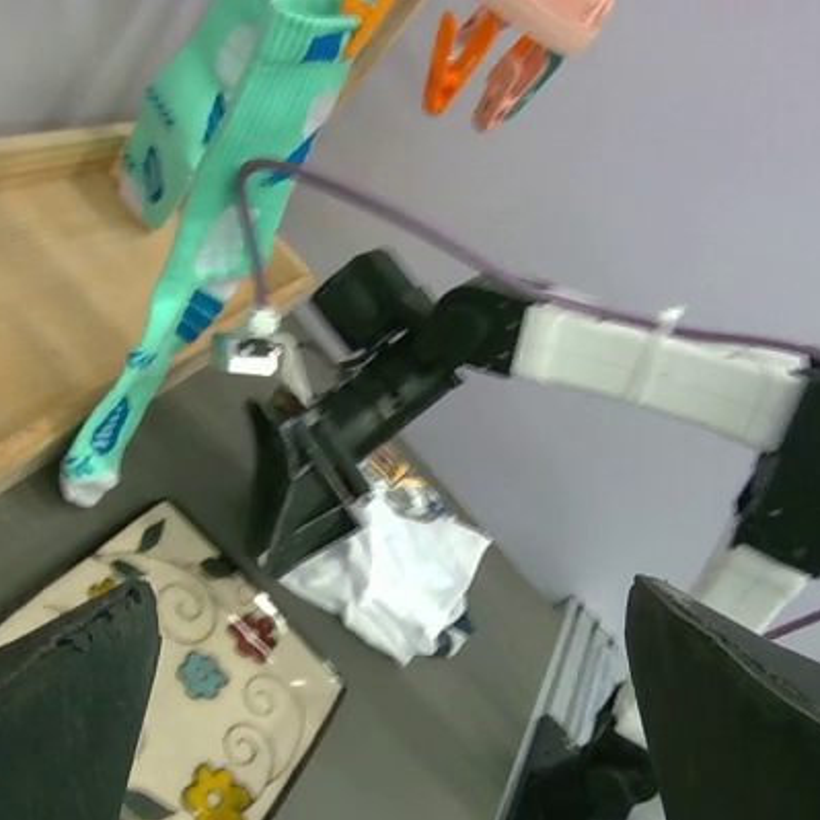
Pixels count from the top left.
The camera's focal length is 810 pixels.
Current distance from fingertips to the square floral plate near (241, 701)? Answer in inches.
around 17.7in
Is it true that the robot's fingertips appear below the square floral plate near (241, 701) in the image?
no
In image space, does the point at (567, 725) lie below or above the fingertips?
below
